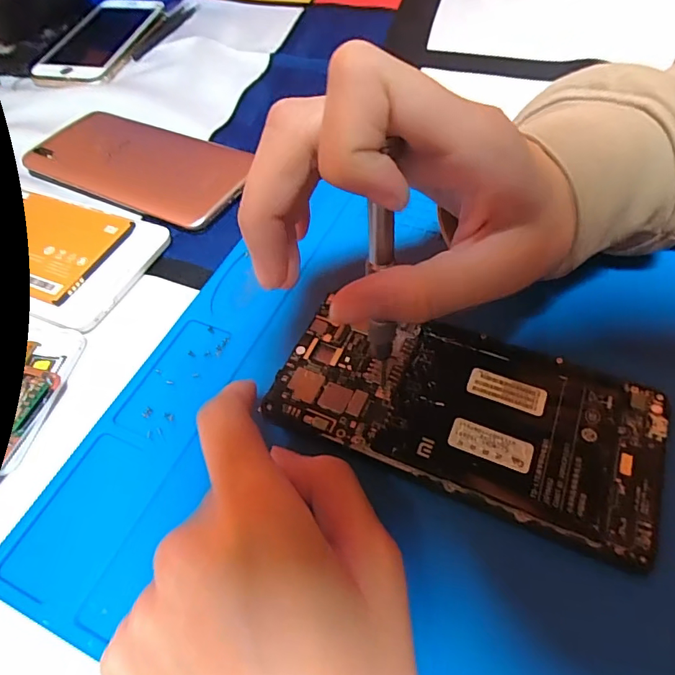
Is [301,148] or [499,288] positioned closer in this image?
[301,148]

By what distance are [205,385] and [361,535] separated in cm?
10.4

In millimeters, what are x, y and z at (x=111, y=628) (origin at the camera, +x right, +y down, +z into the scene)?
(-74, 96, 159)

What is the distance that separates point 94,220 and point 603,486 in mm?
287

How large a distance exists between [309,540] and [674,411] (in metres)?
0.156

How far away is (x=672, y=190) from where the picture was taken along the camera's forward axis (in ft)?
0.642

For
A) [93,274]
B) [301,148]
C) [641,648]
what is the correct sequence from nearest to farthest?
1. [301,148]
2. [641,648]
3. [93,274]

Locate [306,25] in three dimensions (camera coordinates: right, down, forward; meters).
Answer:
(-0.028, -0.277, 0.429)

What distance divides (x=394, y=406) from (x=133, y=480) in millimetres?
107

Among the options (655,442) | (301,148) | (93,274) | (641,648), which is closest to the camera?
(301,148)

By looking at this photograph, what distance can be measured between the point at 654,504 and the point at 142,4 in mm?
552

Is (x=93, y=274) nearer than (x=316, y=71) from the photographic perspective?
Yes

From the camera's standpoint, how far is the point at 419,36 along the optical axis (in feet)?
1.424

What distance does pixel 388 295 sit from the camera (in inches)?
5.55

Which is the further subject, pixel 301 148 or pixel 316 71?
pixel 316 71

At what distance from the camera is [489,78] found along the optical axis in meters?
0.361

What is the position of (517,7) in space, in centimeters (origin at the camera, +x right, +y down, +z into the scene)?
(17.6, -32.4, 47.5)

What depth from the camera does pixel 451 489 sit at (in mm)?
175

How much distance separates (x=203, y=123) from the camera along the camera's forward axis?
1.147 feet

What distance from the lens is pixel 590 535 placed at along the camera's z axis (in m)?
0.163

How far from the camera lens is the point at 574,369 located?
0.202 m

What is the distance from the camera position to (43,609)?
0.163 meters

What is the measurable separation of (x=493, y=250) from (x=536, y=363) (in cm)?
7.7
